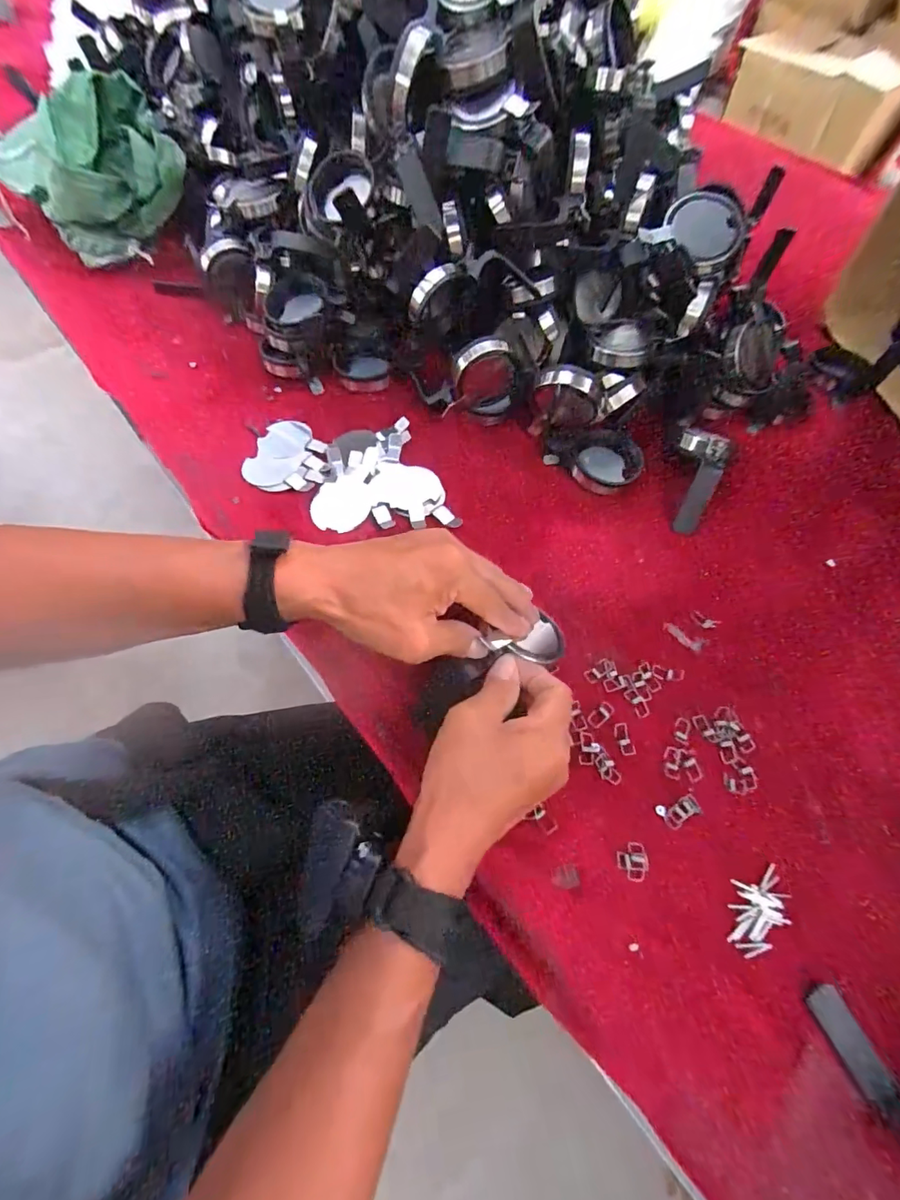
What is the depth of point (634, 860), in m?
0.325
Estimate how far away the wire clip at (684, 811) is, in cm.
34.2
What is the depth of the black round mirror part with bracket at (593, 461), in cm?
48.2
